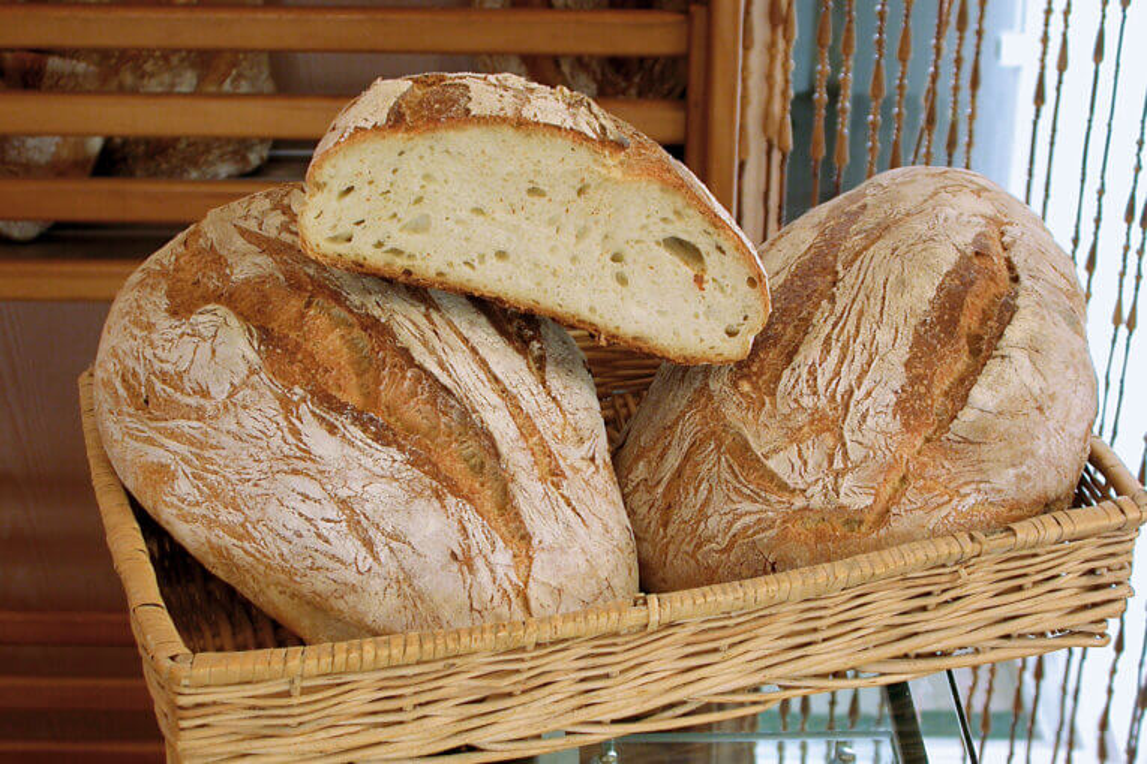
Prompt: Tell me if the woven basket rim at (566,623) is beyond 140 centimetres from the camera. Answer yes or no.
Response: No

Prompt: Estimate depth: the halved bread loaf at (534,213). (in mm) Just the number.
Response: 915

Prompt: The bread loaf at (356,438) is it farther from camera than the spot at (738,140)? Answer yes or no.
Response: No

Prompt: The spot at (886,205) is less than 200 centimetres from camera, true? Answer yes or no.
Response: Yes

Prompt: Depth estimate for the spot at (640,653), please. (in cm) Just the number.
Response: 86.5

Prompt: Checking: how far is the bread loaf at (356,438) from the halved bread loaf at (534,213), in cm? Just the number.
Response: 15.3

